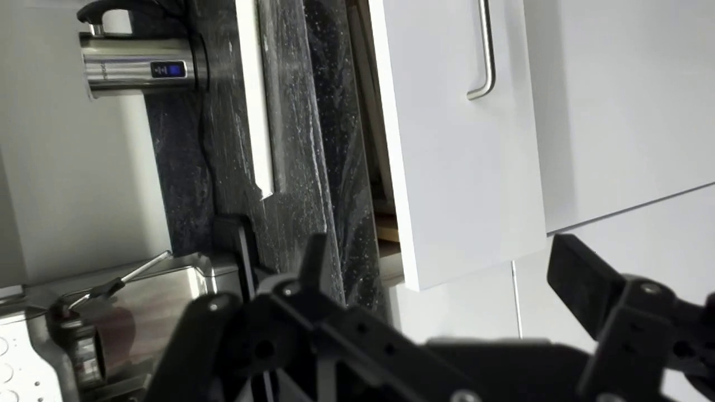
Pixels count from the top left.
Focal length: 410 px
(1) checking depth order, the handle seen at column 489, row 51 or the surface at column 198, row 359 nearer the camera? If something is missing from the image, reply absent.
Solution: The surface at column 198, row 359.
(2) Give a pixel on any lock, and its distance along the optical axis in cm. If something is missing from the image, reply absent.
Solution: absent
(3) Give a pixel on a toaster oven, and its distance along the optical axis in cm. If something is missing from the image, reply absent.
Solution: absent
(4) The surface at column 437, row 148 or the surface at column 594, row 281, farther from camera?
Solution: The surface at column 437, row 148.
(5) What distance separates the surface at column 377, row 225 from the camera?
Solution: Approx. 38.2 centimetres.
